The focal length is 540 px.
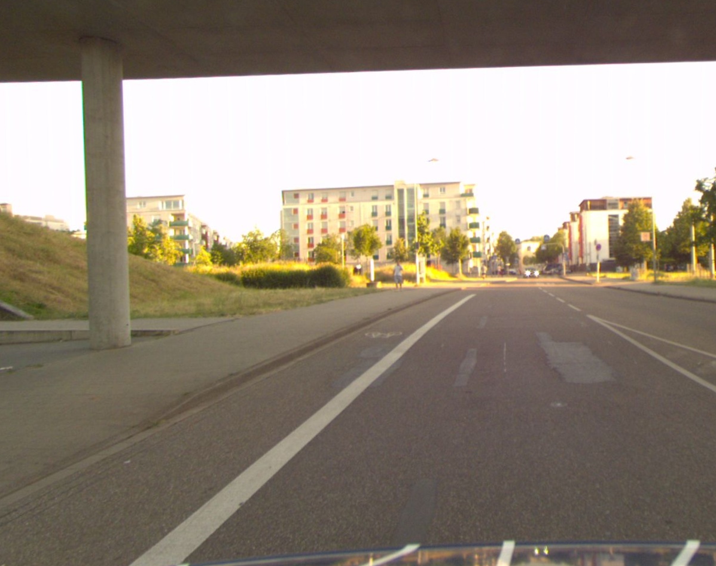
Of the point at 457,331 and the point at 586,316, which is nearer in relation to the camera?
the point at 457,331

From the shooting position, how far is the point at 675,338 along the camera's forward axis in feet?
32.8

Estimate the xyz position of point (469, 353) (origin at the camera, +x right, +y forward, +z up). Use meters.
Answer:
(2.11, 9.90, -1.30)

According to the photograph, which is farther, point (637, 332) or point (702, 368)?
point (637, 332)

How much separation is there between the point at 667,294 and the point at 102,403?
22669 millimetres

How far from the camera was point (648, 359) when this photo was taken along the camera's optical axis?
815 centimetres

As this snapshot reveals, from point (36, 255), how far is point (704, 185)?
29.0 metres

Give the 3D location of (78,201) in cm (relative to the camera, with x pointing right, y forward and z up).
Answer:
(-456, 1117, 143)

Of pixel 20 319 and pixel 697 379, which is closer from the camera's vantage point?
pixel 697 379

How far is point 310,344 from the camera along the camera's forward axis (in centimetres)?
1137

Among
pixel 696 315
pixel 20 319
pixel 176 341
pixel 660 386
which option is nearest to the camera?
pixel 660 386

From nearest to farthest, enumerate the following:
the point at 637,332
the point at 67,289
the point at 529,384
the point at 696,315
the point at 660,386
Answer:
the point at 660,386
the point at 529,384
the point at 637,332
the point at 696,315
the point at 67,289

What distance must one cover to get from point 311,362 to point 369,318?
20.3 feet

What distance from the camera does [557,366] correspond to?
326 inches

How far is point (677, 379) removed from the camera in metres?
6.66

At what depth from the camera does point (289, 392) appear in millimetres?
7767

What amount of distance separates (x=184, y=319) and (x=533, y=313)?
33.2 ft

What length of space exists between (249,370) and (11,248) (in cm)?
1850

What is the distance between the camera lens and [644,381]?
6.74 m

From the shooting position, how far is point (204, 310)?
63.6 feet

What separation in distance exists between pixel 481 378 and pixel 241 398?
317 cm

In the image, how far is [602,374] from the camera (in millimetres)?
7374

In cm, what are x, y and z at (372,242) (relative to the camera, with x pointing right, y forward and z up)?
(209, 5577, 398)
